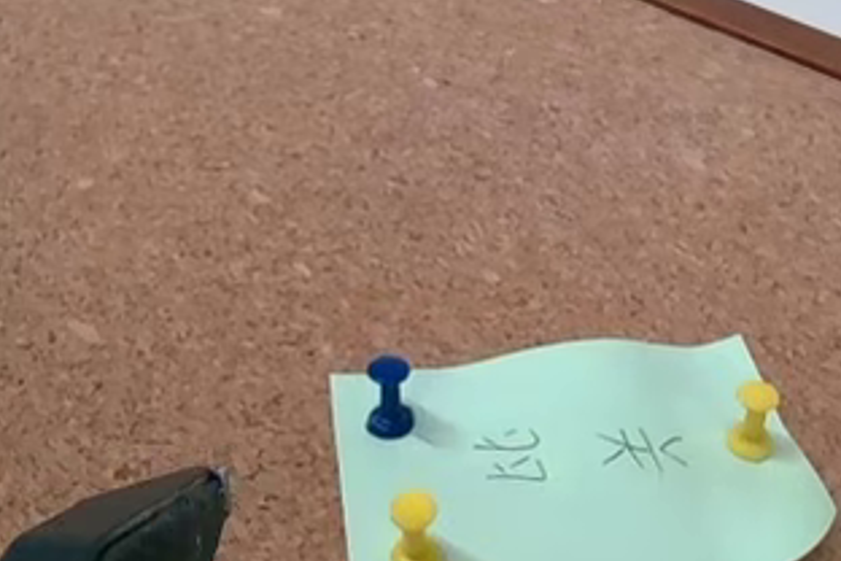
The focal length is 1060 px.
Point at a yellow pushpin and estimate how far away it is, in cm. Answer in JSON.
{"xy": [416, 556], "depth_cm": 15.3}
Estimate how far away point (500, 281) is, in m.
0.20
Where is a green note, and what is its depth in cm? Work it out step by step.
Position in the image: (583, 476)
Edge pixels: (342, 501), (794, 444)
Span in pixels = √((794 - 342)² + (501 - 444)²) = 456 px
Physical span ≈ 7.5 cm
Depth = focal length · physical span / span in pixels = 1060 · 7.5 / 456 = 17.4 cm
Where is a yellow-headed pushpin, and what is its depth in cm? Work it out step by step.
Position in the image: (756, 395)
Edge pixels: (748, 460), (757, 382)
Span in pixels = √((757 - 748)² + (460 - 382)²) = 79 px
Physical span ≈ 1.3 cm
Depth = focal length · physical span / span in pixels = 1060 · 1.3 / 79 = 17.4 cm
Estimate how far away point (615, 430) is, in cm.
17.4
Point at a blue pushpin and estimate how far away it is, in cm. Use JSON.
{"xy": [392, 422], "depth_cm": 17.2}
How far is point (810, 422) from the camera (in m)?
0.18
